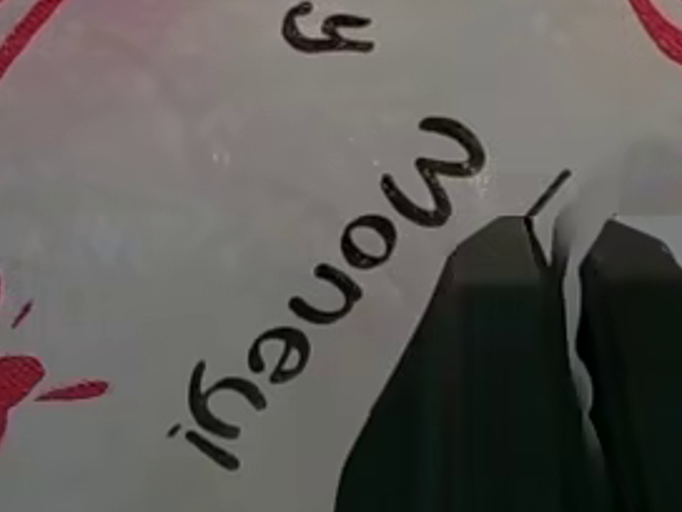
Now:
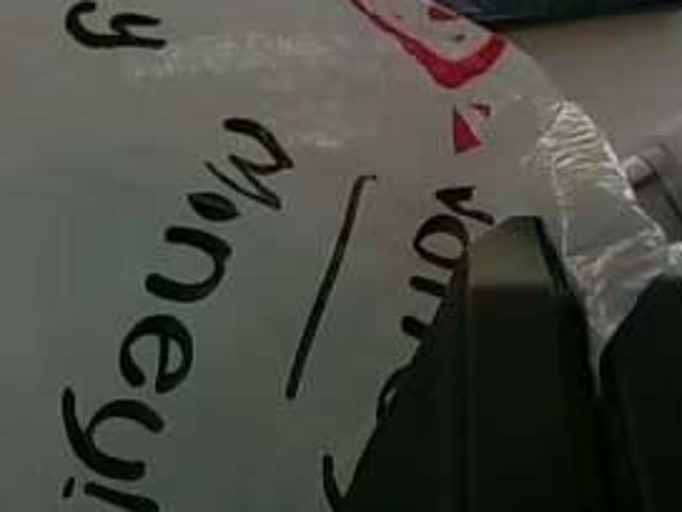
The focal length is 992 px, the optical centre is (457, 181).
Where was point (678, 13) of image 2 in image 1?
out of view
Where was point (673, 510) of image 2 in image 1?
on the gripper
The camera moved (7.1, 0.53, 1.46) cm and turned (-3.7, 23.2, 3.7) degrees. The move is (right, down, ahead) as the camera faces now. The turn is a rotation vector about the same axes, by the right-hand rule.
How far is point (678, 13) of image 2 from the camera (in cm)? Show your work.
Same point in image 1: out of view, so can't triangulate
Depth by eye ≈ 76.0 cm
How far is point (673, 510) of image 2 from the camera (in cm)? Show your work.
Same point in image 1: it moves with the camera, so can't triangulate
Depth by eye ≈ 6.3 cm
